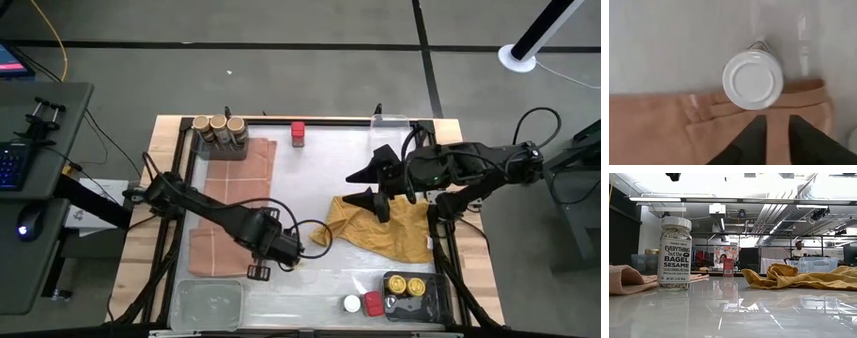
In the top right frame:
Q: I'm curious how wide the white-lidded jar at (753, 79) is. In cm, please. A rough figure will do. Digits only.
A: 4
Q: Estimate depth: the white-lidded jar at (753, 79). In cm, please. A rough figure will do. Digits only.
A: 17
